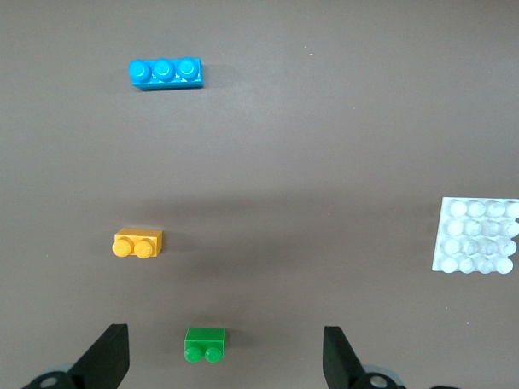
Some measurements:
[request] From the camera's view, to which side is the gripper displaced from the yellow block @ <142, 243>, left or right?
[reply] right
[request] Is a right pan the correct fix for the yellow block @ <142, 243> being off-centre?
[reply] no
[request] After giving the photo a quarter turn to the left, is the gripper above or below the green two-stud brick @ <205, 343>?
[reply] above
